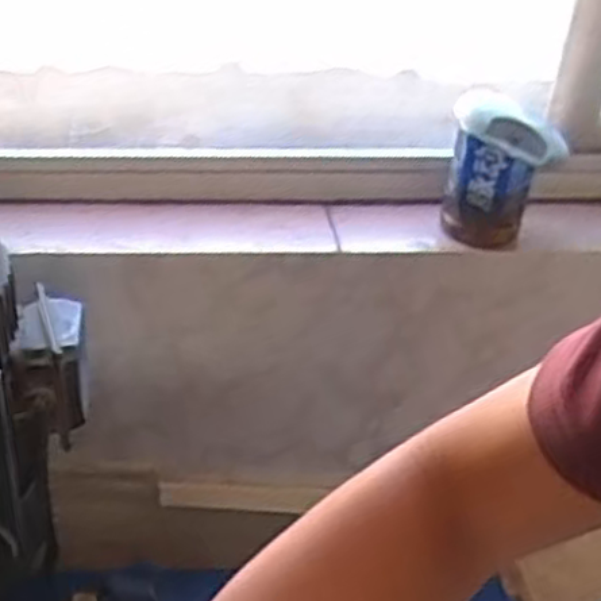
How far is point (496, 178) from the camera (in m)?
0.938
